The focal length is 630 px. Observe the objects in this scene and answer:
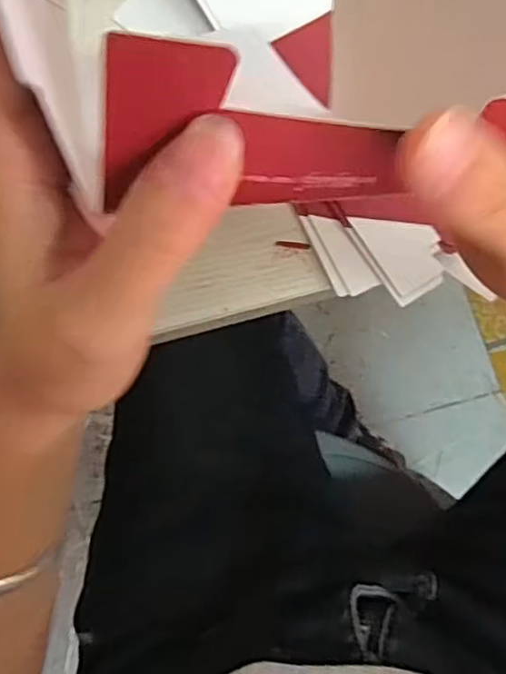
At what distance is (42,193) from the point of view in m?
0.14

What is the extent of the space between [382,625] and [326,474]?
5.75 inches

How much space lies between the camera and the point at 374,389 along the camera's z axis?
1.01m

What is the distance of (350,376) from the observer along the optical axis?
1019mm

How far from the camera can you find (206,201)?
127mm

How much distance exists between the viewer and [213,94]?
0.11m

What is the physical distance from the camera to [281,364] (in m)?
0.57

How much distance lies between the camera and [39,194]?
0.452 ft

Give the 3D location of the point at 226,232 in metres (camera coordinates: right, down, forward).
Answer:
(-0.013, -0.053, 0.307)

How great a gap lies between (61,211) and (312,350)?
1.925ft

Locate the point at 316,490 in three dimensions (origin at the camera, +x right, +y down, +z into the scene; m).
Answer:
(0.047, 0.103, 0.489)

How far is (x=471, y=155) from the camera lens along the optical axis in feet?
0.38

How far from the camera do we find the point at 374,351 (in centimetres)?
100.0

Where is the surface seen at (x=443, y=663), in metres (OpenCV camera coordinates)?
(0.102, 0.165, 0.376)
